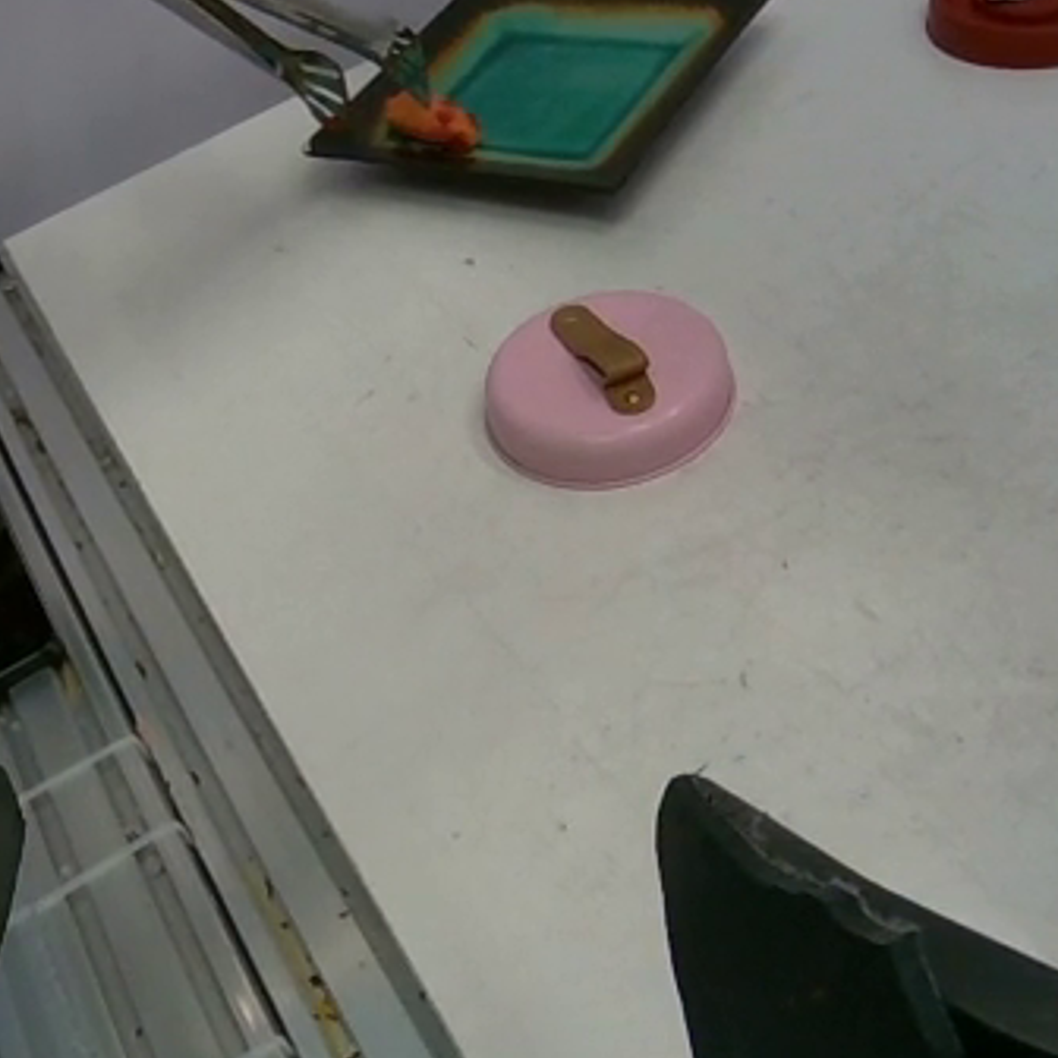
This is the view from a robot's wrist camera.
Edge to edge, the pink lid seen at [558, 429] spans four inches.
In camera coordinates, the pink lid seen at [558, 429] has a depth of twenty inches.
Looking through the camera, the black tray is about twenty-eight inches away.
